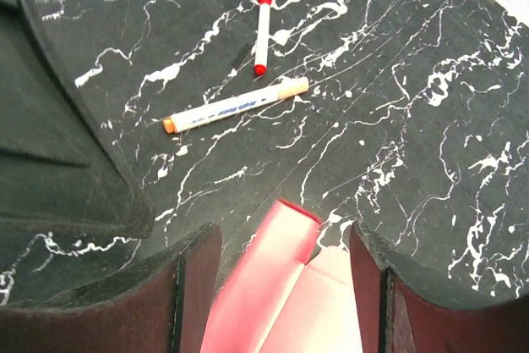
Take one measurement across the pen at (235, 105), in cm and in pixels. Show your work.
Actual span ≈ 12.2 cm
Opposite edges: (164, 127), (308, 83)
Span in the image = √((308 - 164)² + (127 - 83)²) = 151 px
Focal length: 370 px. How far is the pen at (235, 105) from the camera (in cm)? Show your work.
Depth = focal length · actual span / span in the image = 370 · 12.2 / 151 = 29.9 cm
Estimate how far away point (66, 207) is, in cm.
12.0
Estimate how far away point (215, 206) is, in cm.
26.2
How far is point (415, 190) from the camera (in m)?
0.312
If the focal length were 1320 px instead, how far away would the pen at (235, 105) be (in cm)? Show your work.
Depth = focal length · actual span / span in the image = 1320 · 12.2 / 151 = 106.6 cm
